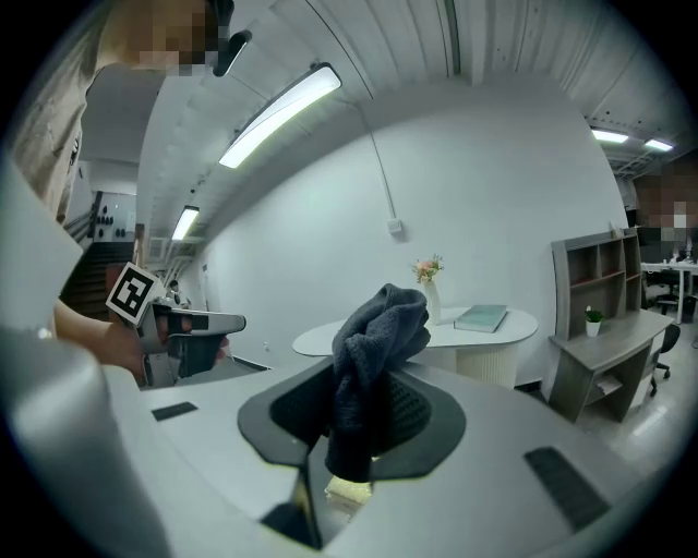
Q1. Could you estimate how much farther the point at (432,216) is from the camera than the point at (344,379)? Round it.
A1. 89 cm

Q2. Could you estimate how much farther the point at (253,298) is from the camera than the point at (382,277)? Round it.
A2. 73 cm

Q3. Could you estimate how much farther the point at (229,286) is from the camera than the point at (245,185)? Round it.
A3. 31 cm

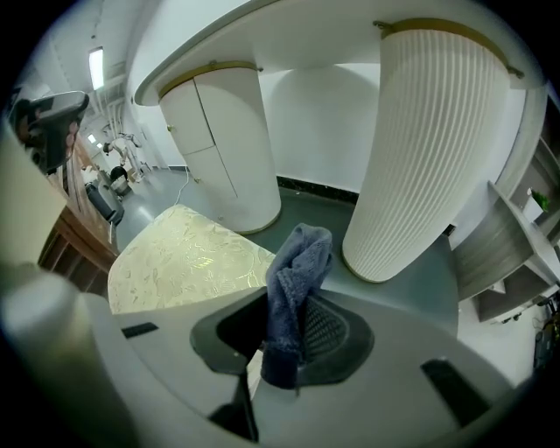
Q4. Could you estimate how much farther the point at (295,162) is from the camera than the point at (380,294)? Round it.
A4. 37 cm

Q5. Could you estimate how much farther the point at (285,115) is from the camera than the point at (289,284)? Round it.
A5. 53 cm

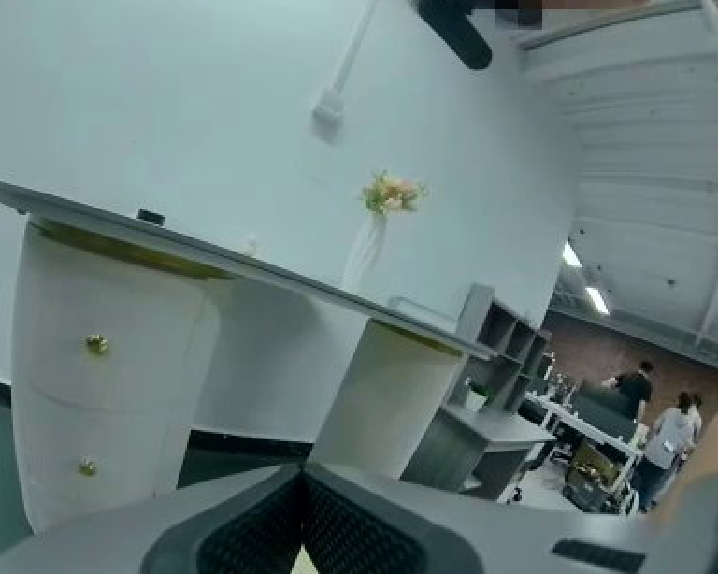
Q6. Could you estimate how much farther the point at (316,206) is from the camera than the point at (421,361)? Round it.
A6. 28 cm

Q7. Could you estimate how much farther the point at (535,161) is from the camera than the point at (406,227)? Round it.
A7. 48 cm

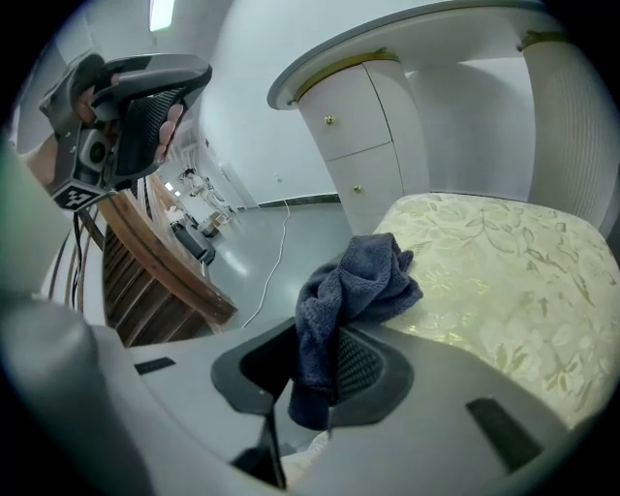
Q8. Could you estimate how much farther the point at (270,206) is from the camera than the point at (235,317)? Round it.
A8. 153 cm

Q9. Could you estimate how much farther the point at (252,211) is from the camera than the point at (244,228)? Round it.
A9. 62 cm

